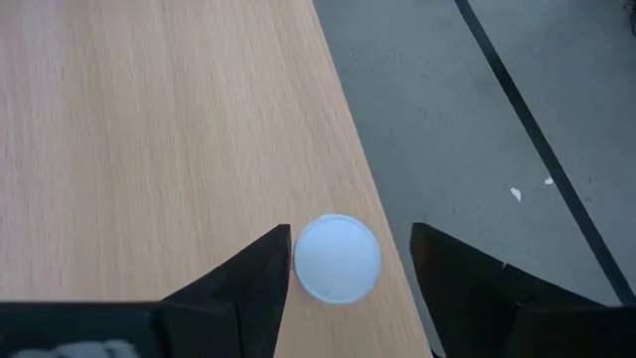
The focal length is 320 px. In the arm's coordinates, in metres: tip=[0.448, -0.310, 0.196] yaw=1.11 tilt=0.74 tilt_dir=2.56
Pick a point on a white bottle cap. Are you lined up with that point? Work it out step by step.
White bottle cap: at (338, 258)
Going straight down, the gripper lands at: (350, 235)
Error right in the picture ~ -0.005 m
Error up in the picture ~ -0.008 m
Picture right, in the arm's axes = (cos(yaw), sin(yaw)) = (cos(1.11), sin(1.11)) = (0.445, 0.896)
Picture up, in the arm's axes = (-sin(yaw), cos(yaw)) = (-0.896, 0.445)
Move = error right * picture right + error up * picture up = -0.005 * (0.445, 0.896) + (-0.008) * (-0.896, 0.445) = (0.005, -0.008) m
Goal = tip + move = (0.448, -0.310) + (0.005, -0.008) = (0.453, -0.318) m
Length of the move = sqrt(0.005**2 + (-0.008)**2) = 0.009 m
Lined up (within 0.02 m)? 0.009 < 0.02, so yes
